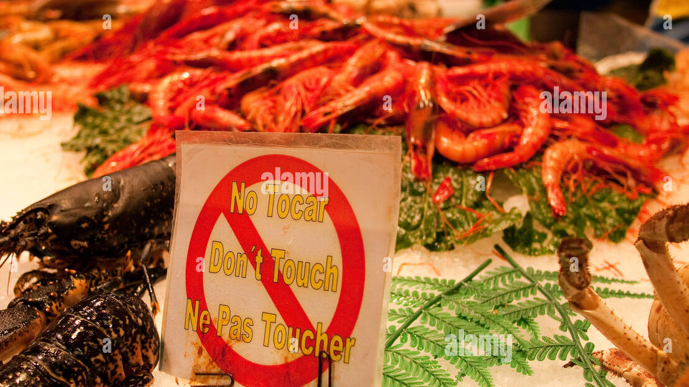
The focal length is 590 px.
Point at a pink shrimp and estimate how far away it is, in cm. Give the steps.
Location: (529, 132)
Edge pixels: (503, 167), (539, 90)
Span in pixels = √((539 − 503)² + (167 − 90)²) = 85 px
Real span ≈ 7.0 cm
Distance from the camera = focal length × real span / span in pixels = 590 × 7.0 / 85 = 48.6 cm
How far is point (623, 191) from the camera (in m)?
0.469
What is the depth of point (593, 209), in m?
0.459
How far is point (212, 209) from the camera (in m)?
0.307
